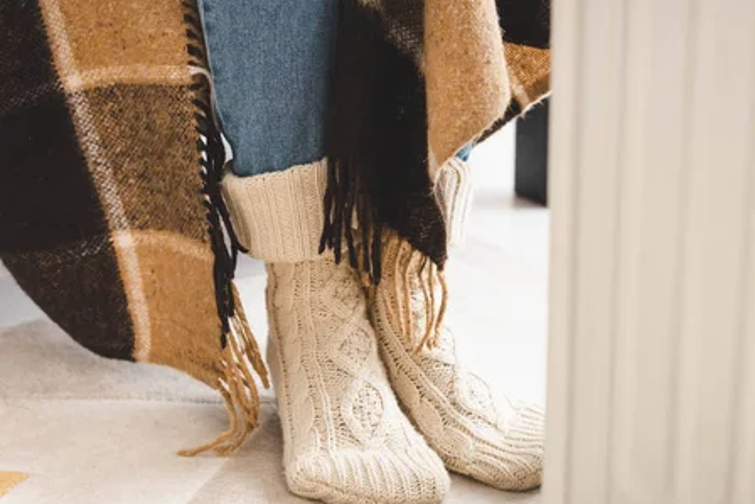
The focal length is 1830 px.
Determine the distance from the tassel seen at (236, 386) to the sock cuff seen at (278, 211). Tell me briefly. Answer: My estimate is 18 cm.
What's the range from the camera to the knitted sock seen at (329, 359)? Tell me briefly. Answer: It's roughly 172 cm from the lens.
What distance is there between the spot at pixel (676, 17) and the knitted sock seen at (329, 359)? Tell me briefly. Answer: Just about 62 cm.
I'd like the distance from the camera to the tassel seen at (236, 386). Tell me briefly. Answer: Looks like 171 cm.
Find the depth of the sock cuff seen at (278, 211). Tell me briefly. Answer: Roughly 166 cm from the viewpoint.
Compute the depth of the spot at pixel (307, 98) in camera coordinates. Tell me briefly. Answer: Close to 163 cm.
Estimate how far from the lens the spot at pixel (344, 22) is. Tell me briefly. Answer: It's roughly 162 cm from the lens.
